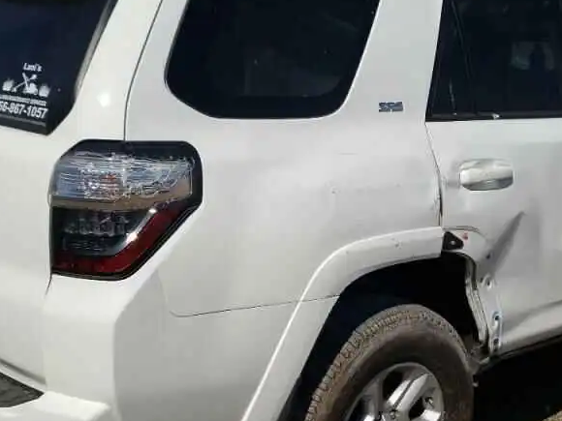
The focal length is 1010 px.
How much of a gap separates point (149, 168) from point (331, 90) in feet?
2.25

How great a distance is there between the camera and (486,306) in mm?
3309

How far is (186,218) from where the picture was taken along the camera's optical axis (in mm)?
2474

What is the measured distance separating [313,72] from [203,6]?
1.29 ft

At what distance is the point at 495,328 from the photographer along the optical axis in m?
3.35

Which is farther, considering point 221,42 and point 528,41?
point 528,41

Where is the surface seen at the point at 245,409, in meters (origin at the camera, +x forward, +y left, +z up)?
(2.65, 0.09, -0.53)

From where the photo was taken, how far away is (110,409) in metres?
2.46

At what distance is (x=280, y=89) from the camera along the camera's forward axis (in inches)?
110

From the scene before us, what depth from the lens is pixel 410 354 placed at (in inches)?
119

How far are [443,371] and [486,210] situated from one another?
53 cm

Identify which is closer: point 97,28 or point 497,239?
point 97,28

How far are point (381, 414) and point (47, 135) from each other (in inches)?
51.6

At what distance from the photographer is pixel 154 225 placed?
245 centimetres

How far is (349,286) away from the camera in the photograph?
9.79ft

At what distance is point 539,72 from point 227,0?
1.41 m

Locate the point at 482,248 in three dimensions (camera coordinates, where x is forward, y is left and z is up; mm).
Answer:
(3192, -643, -121)

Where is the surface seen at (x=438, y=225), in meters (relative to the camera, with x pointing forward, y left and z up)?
(3.03, -0.48, -0.04)

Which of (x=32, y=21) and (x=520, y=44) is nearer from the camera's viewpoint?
(x=32, y=21)

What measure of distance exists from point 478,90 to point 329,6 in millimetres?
663

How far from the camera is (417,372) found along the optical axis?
123 inches

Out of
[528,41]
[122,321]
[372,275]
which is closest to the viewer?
[122,321]

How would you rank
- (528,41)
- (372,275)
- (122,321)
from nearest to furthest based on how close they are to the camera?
(122,321), (372,275), (528,41)
